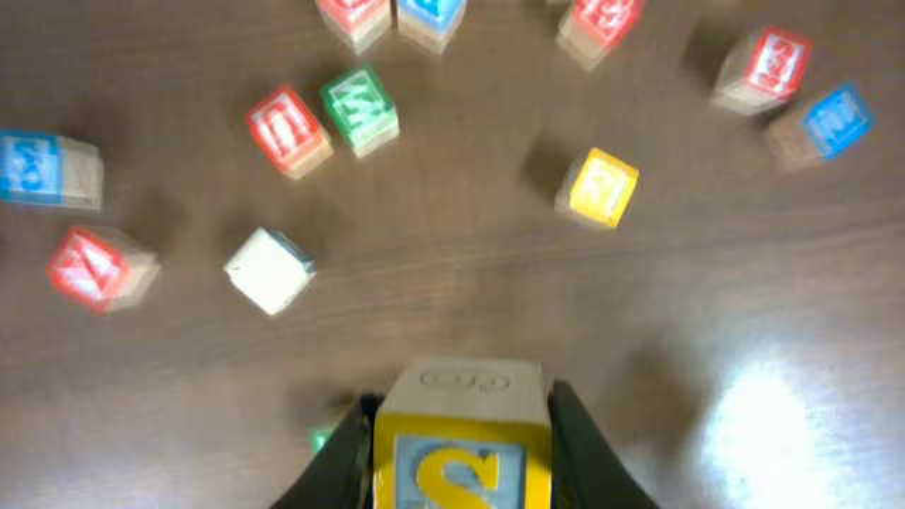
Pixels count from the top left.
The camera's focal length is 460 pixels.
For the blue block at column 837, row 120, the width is 36 millimetres.
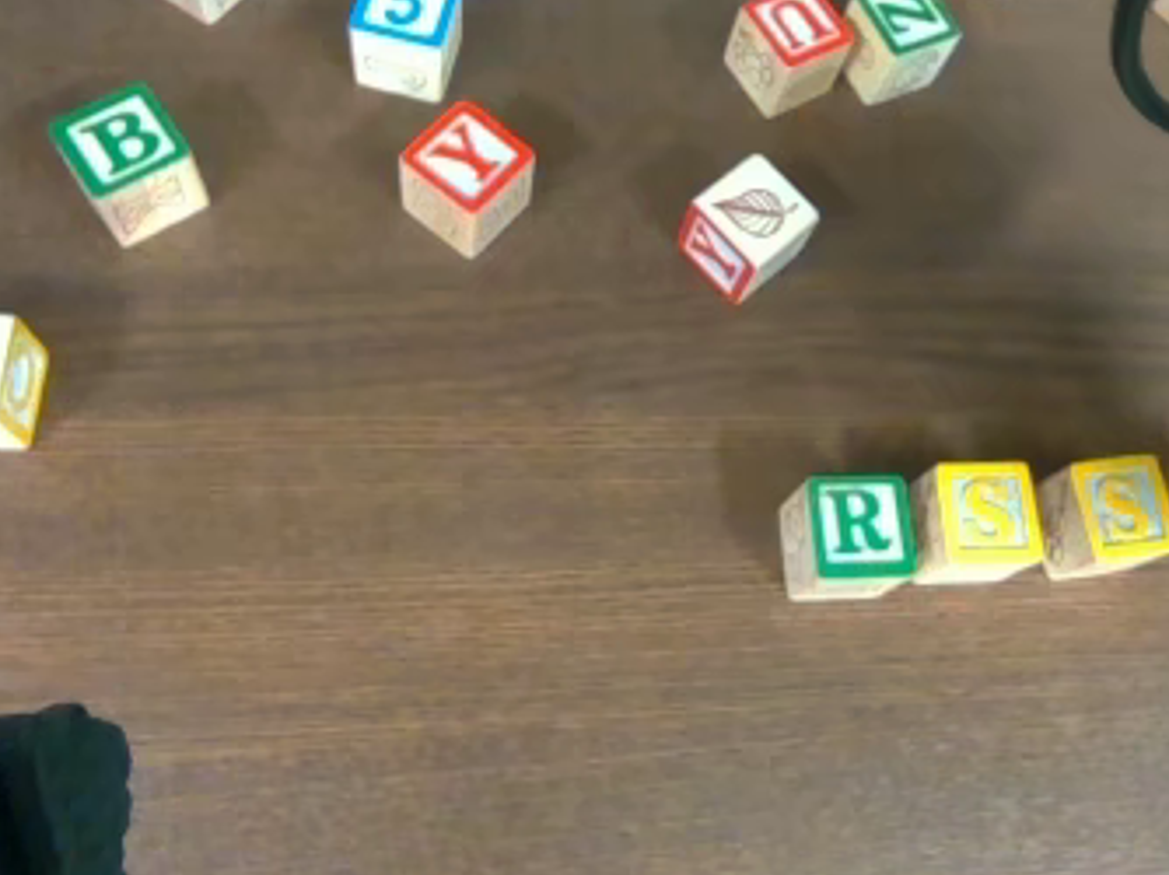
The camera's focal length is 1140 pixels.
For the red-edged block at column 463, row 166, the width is 39 millimetres.
